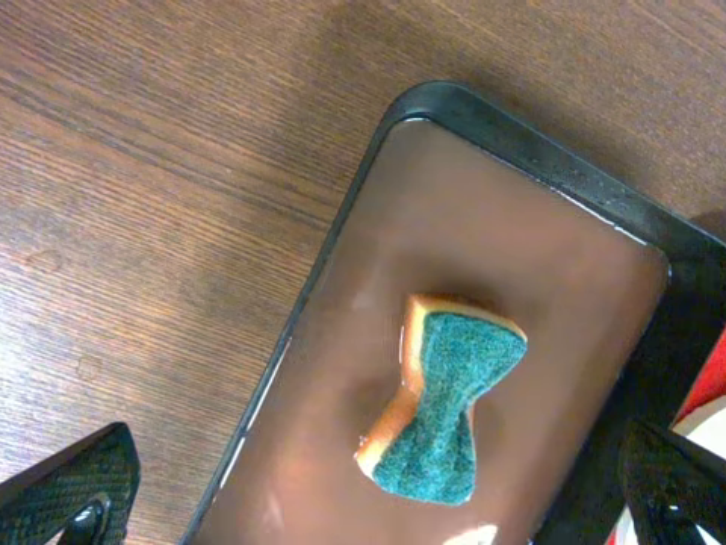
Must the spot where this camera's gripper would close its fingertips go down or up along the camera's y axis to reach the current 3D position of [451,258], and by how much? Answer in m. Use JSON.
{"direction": "up", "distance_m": 0.041}

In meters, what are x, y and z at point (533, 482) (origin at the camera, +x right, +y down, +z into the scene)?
(0.093, 0.115, 0.264)

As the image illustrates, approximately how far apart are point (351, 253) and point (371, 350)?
49 mm

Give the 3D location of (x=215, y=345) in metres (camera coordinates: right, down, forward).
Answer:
(-0.069, 0.034, 0.233)

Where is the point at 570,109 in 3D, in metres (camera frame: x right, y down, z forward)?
(0.104, -0.082, 0.241)

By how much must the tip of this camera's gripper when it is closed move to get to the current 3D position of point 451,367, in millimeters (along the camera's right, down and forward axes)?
(37, 9, 125)

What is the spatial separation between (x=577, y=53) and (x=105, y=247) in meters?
0.241

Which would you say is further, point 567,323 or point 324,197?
point 567,323

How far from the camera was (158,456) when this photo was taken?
0.778ft

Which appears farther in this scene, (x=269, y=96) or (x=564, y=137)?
(x=564, y=137)

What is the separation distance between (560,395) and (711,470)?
0.661 feet

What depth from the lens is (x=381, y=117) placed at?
0.229m

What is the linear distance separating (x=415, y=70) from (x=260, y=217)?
0.325ft

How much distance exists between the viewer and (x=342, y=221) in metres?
0.224

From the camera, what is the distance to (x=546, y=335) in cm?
25.3

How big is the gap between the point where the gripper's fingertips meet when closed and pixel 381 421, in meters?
0.152

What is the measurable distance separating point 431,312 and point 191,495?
14.9 cm

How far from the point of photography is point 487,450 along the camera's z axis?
0.845ft

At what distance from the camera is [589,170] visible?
0.205 m

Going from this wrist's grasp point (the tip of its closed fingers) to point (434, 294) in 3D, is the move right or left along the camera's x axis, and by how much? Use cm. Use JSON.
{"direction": "right", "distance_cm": 3.2}

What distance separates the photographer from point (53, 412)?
22.8 cm

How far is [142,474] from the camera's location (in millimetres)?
238

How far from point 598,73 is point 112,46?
0.739ft

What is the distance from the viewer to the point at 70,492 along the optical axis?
0.254 ft

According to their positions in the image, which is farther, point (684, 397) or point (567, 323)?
point (567, 323)
